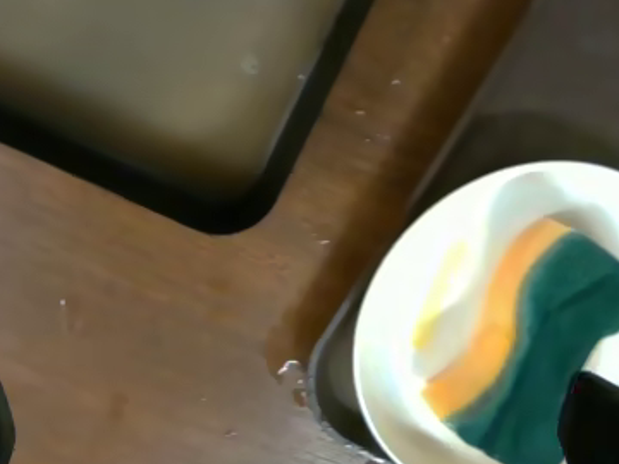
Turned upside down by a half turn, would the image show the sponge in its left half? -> yes
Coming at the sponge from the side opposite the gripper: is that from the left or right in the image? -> right
